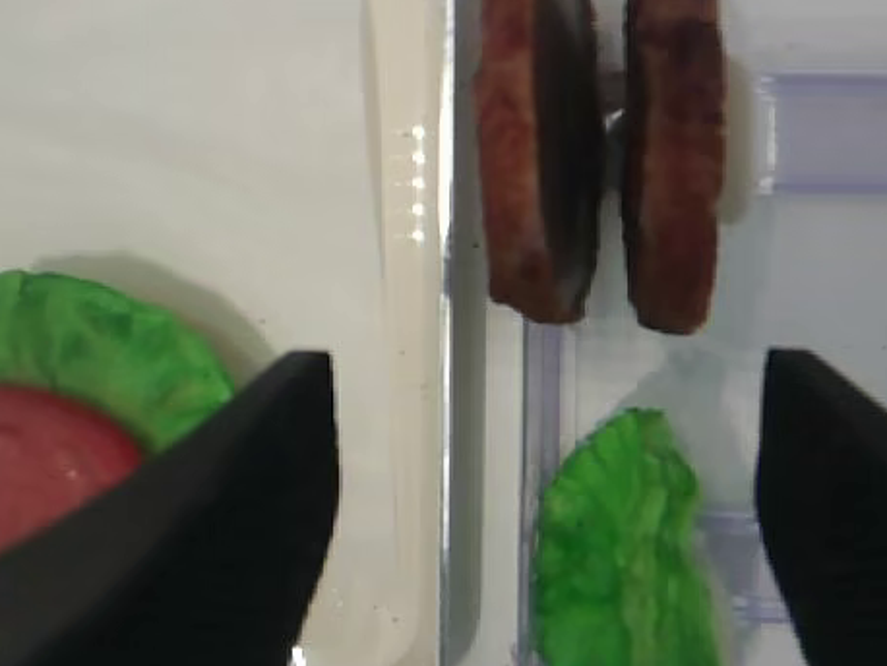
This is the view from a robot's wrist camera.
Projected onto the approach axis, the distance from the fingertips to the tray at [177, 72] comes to 0.159 m.
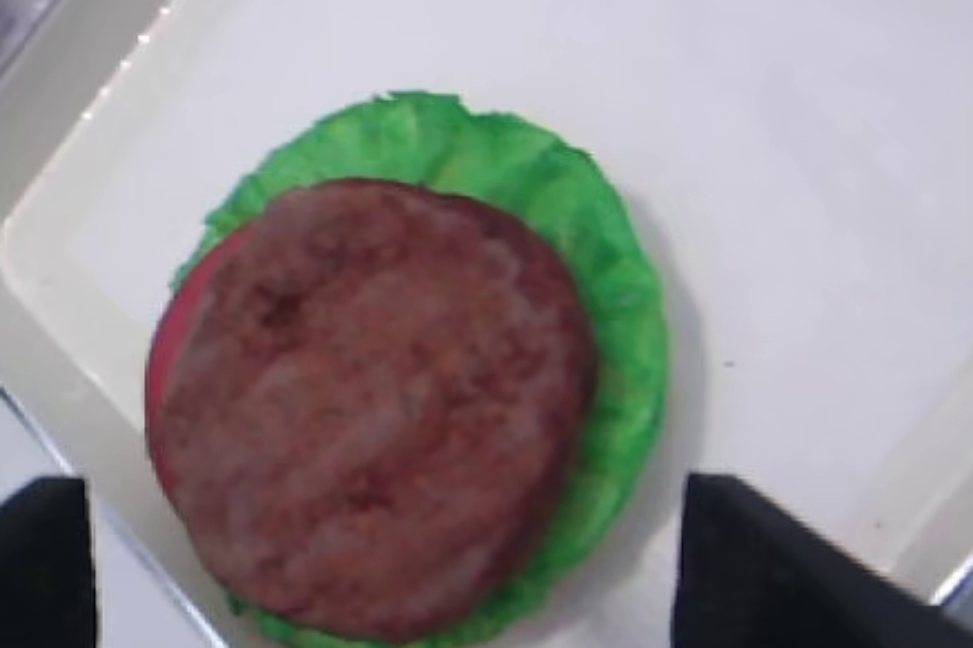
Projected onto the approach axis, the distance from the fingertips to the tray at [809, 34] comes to 0.135 m.
